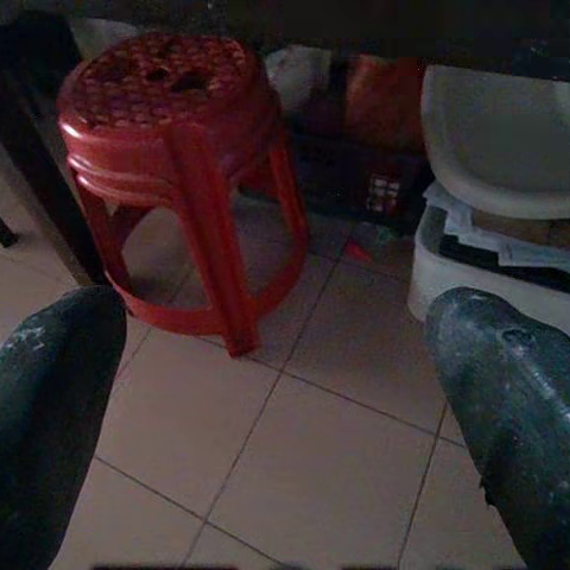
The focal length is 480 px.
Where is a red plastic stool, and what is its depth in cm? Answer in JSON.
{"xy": [170, 119], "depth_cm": 56.9}
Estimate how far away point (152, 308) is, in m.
0.819
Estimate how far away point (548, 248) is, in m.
0.626
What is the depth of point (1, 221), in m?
1.083
